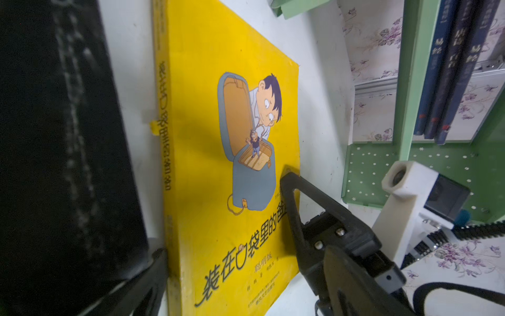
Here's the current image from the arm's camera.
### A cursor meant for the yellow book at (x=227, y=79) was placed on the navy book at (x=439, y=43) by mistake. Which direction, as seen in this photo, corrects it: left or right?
Left

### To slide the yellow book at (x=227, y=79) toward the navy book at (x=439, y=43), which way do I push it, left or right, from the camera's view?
Right

